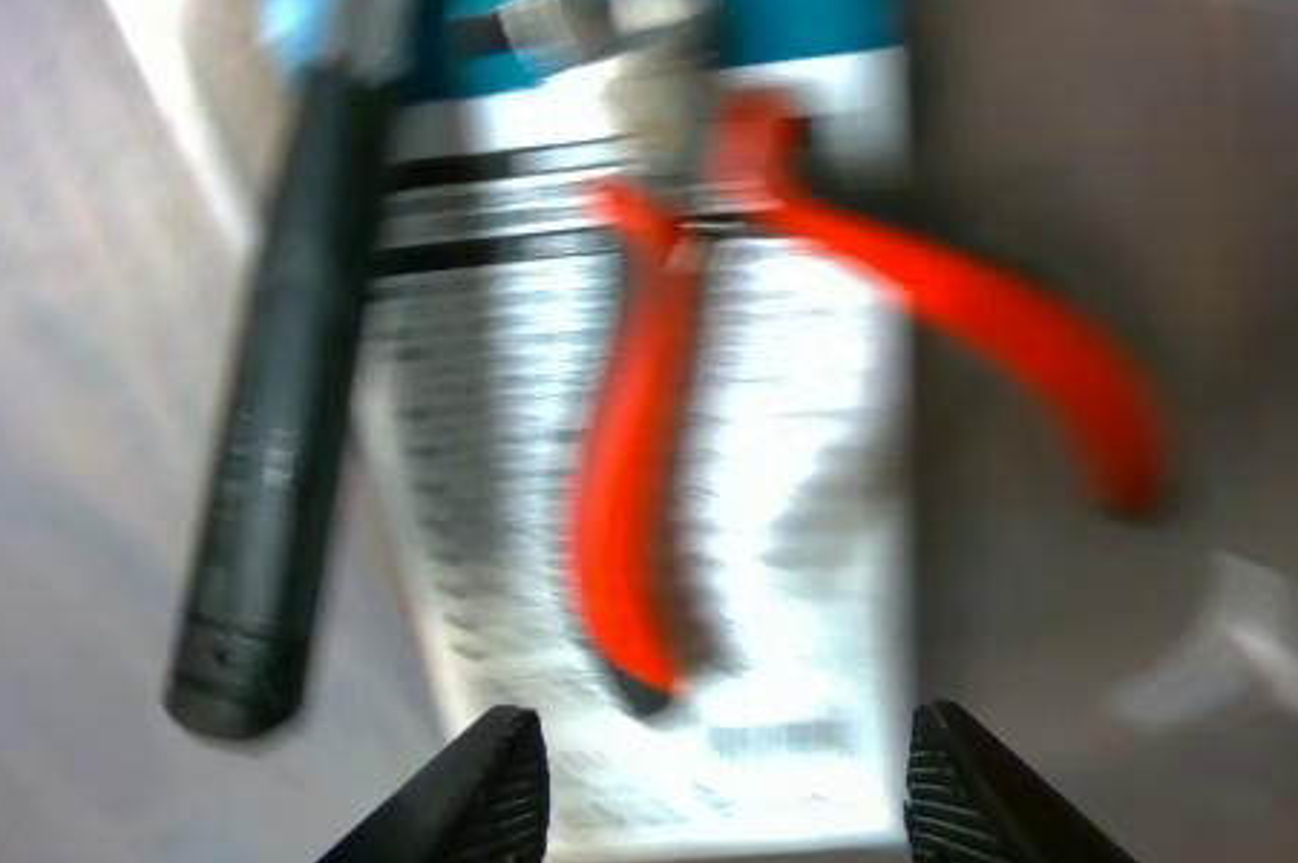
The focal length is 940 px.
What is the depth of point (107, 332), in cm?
16.3
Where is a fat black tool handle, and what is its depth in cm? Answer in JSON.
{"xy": [254, 573], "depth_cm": 12.1}
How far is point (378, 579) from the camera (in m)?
0.180
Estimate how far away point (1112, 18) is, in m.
0.138
